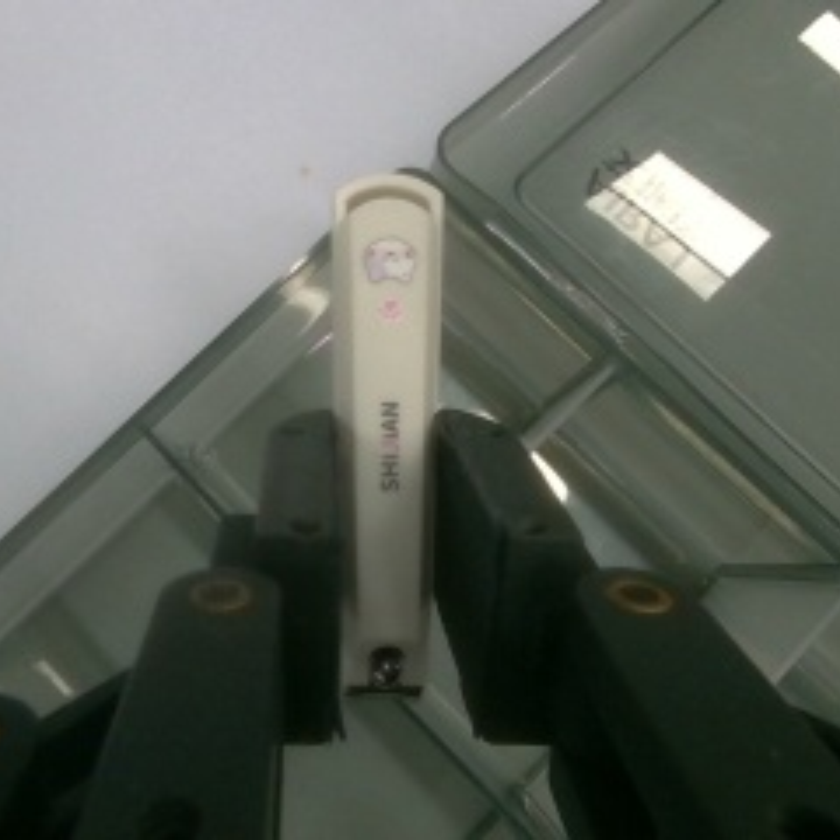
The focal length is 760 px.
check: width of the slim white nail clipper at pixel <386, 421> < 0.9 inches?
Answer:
Yes
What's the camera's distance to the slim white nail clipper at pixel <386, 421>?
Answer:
The slim white nail clipper at pixel <386, 421> sits about 3.5 inches away.
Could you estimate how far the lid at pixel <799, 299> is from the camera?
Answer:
Approximately 6.5 inches.
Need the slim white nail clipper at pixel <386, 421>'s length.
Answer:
Probably 2.4 inches.
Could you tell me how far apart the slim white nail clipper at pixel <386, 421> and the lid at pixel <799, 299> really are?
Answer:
My estimate is 5.0 inches.
